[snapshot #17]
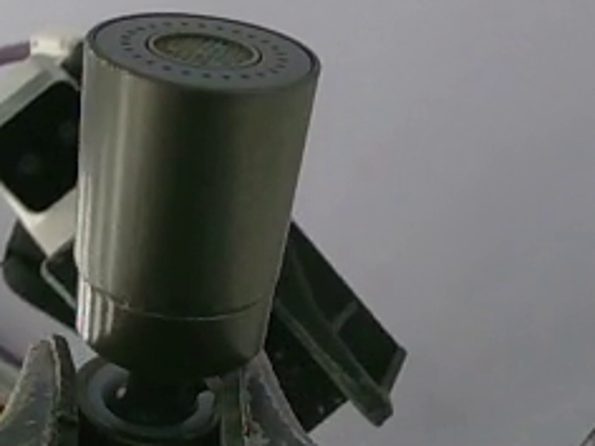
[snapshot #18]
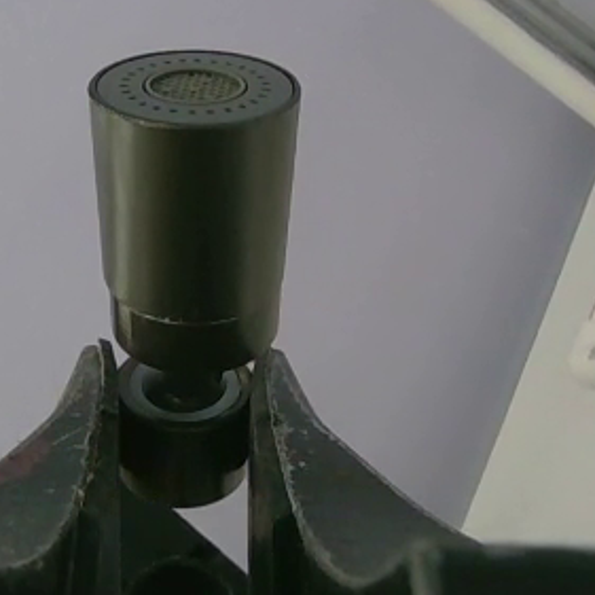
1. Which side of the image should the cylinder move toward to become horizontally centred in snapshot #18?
Right
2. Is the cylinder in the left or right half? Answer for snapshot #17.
Left
